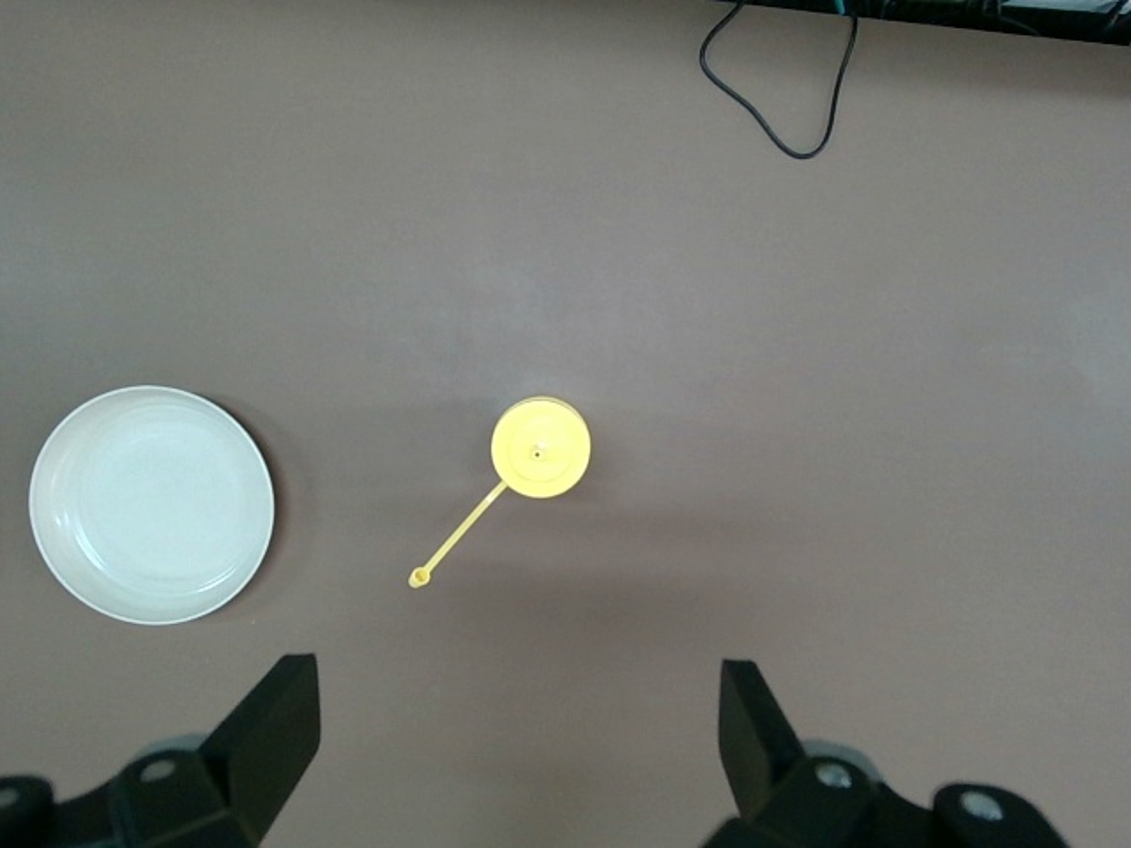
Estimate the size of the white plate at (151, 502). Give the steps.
Physical size ≈ 19.5 cm
Opposite edges: (41, 450), (260, 559)
Size in pixels = √((260 − 41)² + (559 − 450)²) = 245 px
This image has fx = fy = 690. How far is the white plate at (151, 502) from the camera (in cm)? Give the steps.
Depth = focal length × physical size ÷ size in pixels = 690 × 19.5 ÷ 245 = 54.9 cm
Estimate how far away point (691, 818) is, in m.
0.608
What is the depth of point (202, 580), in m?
0.577
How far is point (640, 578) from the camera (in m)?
0.595
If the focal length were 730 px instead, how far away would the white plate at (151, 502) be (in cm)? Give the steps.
Depth = focal length × physical size ÷ size in pixels = 730 × 19.5 ÷ 245 = 58.1 cm
